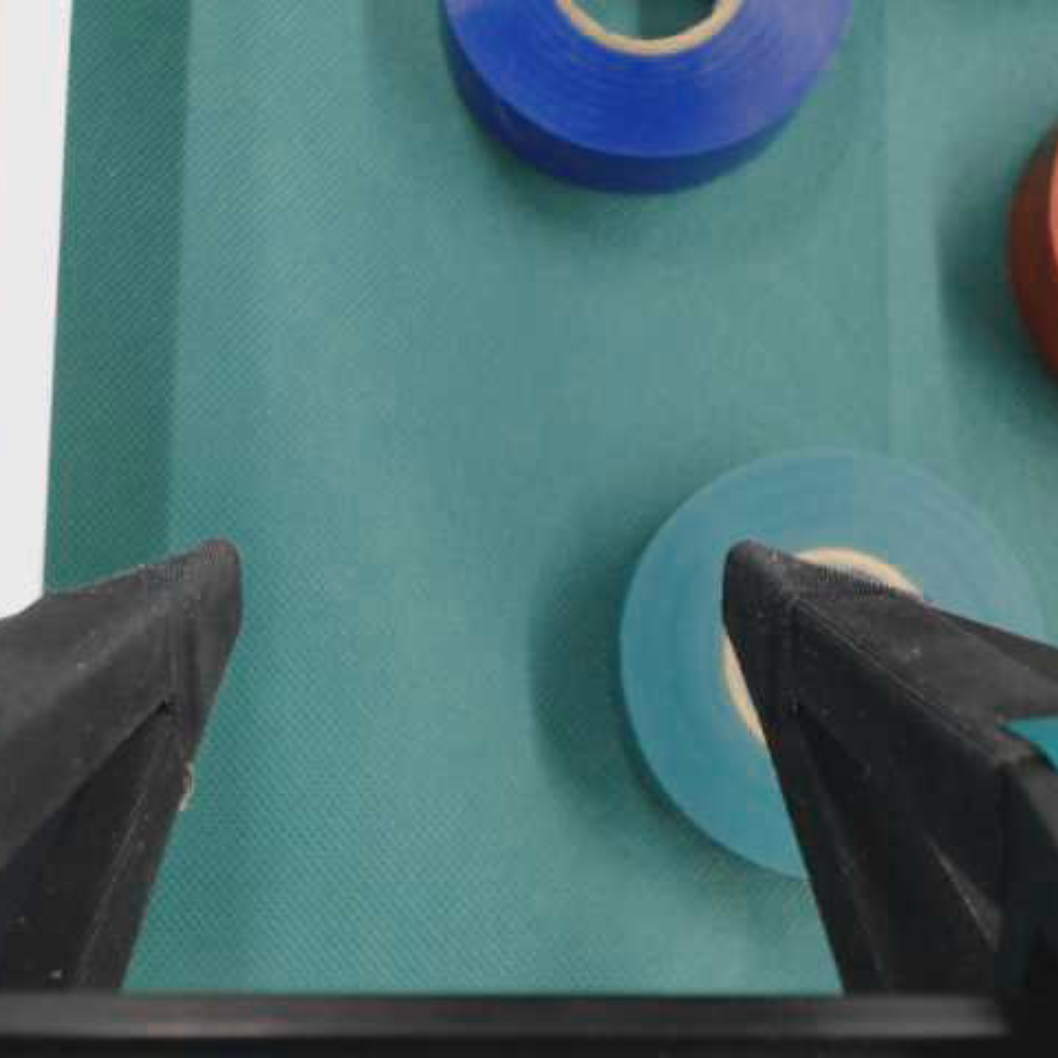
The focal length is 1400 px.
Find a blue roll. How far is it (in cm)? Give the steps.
Pixel: (613, 111)
Endpoints: (463, 95), (805, 95)
Size in pixels = 805 - 463 = 342 px
Actual size: about 6.1 cm
Depth = focal length * actual size / size in pixels = 1400 * 6.1 / 342 = 25.0 cm
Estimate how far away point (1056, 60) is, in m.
0.268
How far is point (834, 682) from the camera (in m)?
0.123
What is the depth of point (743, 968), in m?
0.237
